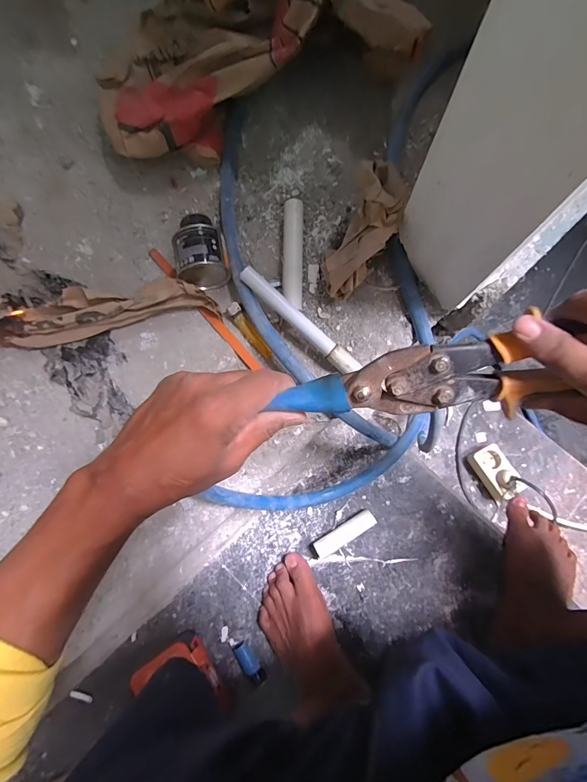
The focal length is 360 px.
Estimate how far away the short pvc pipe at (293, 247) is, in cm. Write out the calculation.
Edge pixels: (293, 198), (291, 305)
Actual span ≈ 14.2 cm
Span in the image = √((293 − 291)² + (305 − 198)²) = 107 px
Distance from the camera = focal length × actual span ÷ span in the image = 360 × 14.2 ÷ 107 = 47.8 cm
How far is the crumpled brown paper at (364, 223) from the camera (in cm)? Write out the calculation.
Edge pixels: (387, 161), (336, 299)
Actual span ≈ 17.5 cm
Span in the image = √((387 − 336)² + (299 − 161)²) = 147 px
Distance from the camera = focal length × actual span ÷ span in the image = 360 × 17.5 ÷ 147 = 42.9 cm
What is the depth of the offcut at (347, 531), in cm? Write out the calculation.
Edge pixels: (313, 554), (373, 515)
Actual span ≈ 11.0 cm
Span in the image = √((373 − 313)² + (554 − 515)²) = 72 px
Distance from the camera = focal length × actual span ÷ span in the image = 360 × 11.0 ÷ 72 = 55.0 cm
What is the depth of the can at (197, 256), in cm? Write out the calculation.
Edge pixels: (187, 214), (208, 290)
Actual span ≈ 10.0 cm
Span in the image = √((208 − 187)² + (290 − 214)²) = 79 px
Distance from the camera = focal length × actual span ÷ span in the image = 360 × 10.0 ÷ 79 = 45.6 cm
